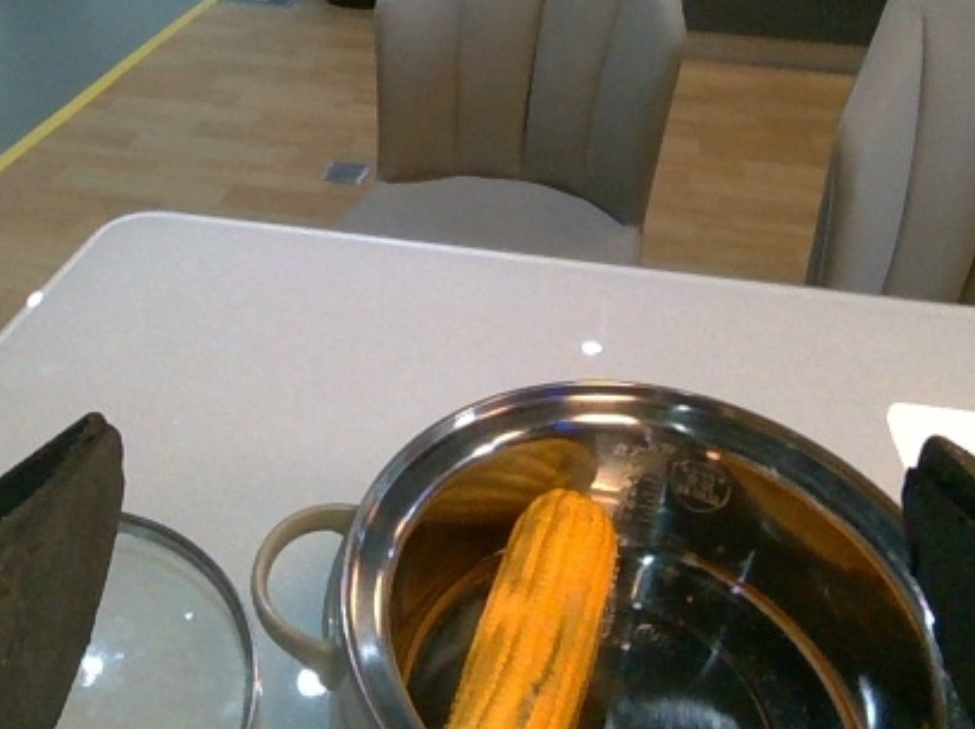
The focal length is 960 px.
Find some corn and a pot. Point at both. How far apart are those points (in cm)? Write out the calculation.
Corn: at (532, 649), depth ≈ 37.2 cm
Pot: at (771, 677), depth ≈ 42.2 cm
Gap in the image plane ≈ 11.7 cm
Depth gap = 42.2 - 37.2 = 5.0 cm
Total distance = √(gap in the image plane² + depth gap²) = √(11.7² + 5.0²) = 12.7 cm
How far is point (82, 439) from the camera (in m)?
0.092
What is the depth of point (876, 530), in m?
0.394
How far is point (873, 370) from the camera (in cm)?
71.0
